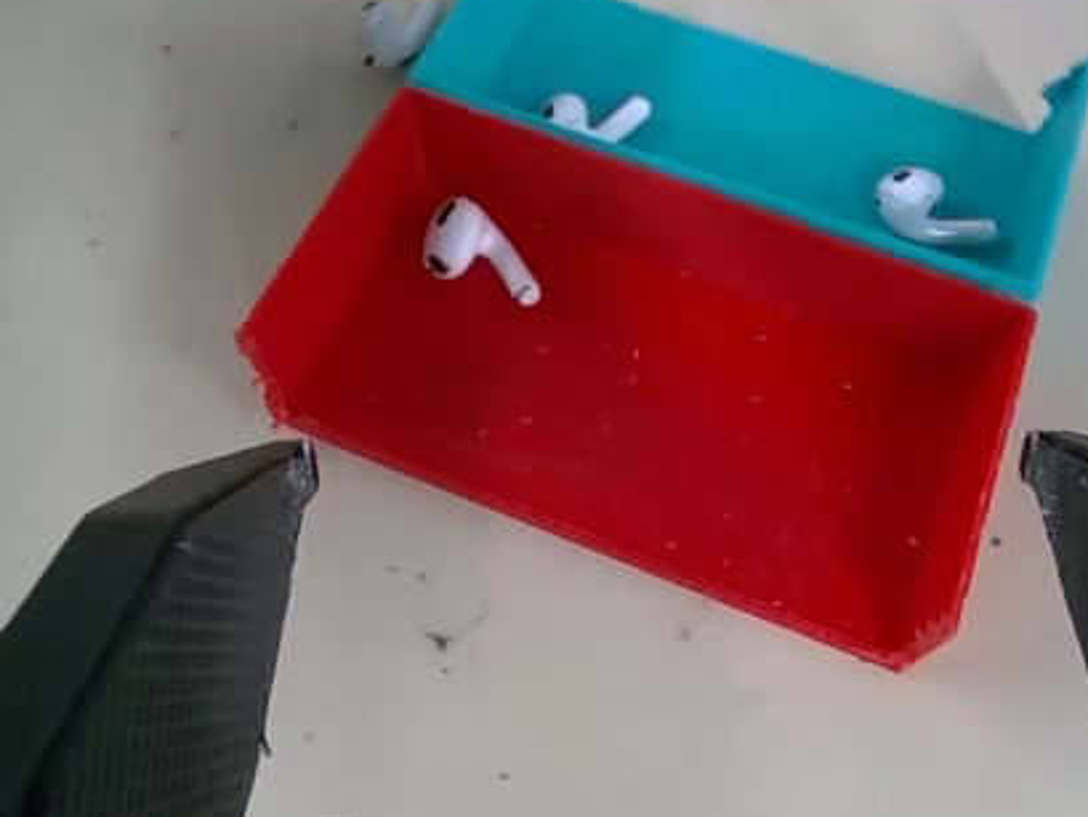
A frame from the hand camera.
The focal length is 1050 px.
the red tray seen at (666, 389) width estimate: 9 centimetres.
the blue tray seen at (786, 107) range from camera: 30 centimetres.
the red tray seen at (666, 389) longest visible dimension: 16 centimetres.
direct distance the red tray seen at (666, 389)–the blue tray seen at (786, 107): 10 centimetres.
